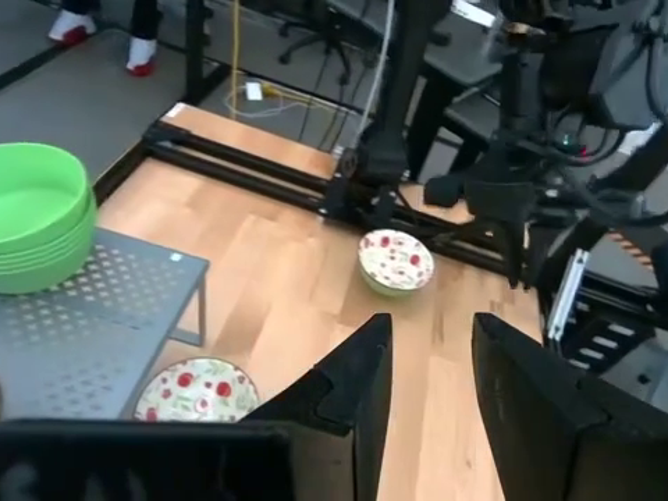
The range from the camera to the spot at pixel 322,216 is 79.8 cm.
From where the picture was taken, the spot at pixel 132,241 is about 47.5 cm away.
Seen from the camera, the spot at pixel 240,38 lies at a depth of 301.7 cm.
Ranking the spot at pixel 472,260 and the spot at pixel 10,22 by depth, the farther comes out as the spot at pixel 10,22.
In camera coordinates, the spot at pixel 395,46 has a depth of 60.7 cm.
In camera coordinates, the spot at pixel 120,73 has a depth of 248.1 cm.
